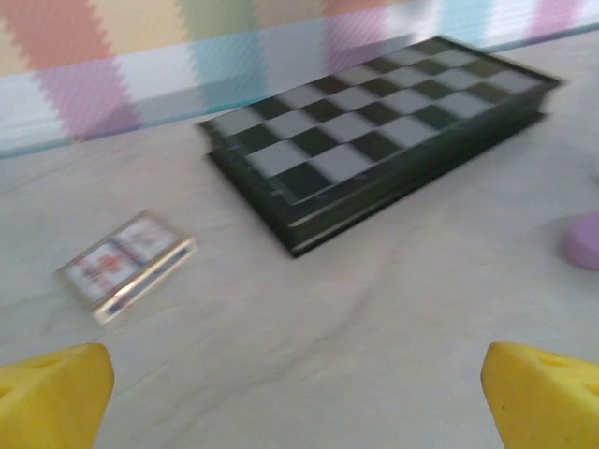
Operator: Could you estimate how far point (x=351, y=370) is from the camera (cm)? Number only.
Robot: 23.8
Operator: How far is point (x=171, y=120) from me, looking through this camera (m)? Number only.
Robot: 0.497
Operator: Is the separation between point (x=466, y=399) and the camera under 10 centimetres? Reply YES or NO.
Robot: NO
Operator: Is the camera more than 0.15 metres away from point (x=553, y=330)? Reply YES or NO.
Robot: YES
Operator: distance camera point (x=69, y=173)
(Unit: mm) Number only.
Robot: 404
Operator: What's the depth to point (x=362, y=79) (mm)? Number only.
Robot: 424
